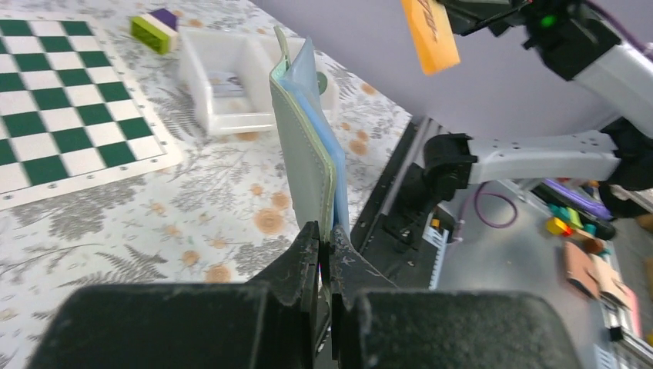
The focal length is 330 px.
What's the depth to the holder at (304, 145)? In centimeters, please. That's 13.1 centimeters.
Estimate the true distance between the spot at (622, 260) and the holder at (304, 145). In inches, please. I'd say 131.6 inches.
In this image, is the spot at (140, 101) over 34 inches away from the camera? no
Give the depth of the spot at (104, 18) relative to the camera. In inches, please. 22.0 inches from the camera.
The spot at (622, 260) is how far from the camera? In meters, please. I'd say 2.515 meters.
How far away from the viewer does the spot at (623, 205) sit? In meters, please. Maybe 1.137 meters.
